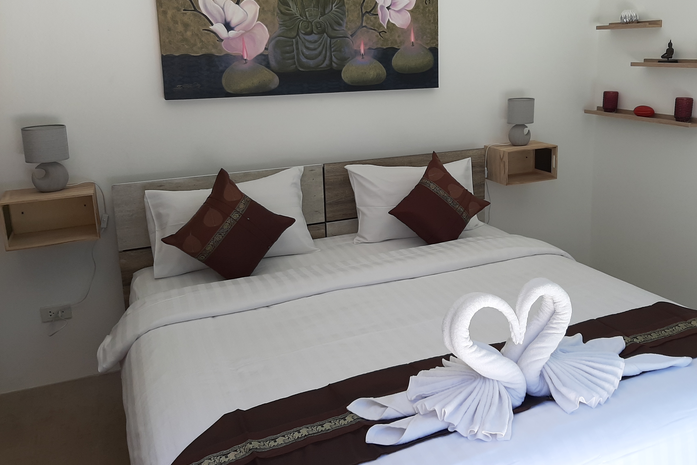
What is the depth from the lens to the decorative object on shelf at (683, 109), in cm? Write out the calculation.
Edges: (683, 97), (683, 122)
True size parallel to the image plane ≈ 13.0 cm
Apparent size = 122 − 97 = 25 px
Focal length ≈ 620 px
Distance from the camera = focal length × true size / apparent size = 620 × 13.0 / 25 = 322.4 cm
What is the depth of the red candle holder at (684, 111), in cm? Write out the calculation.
Edges: (683, 97), (683, 122)
True size parallel to the image plane ≈ 13.0 cm
Apparent size = 122 − 97 = 25 px
Distance from the camera = focal length × true size / apparent size = 620 × 13.0 / 25 = 322.4 cm
